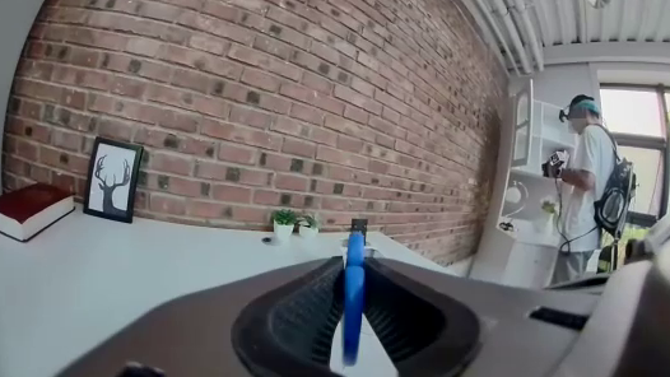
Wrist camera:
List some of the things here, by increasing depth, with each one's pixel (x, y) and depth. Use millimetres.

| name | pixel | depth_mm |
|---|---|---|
| small potted plant | [285, 220] | 556 |
| small potted plant | [308, 224] | 592 |

